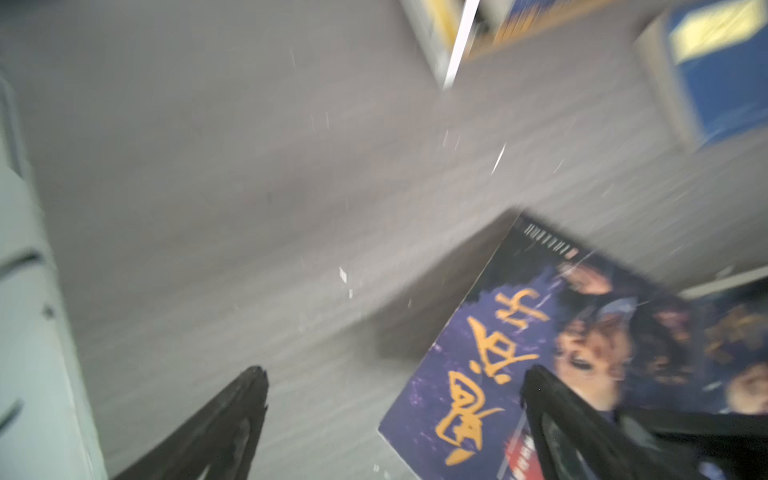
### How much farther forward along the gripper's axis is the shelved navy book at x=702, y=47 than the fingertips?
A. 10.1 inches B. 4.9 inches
A.

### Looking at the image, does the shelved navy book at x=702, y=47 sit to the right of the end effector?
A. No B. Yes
B.

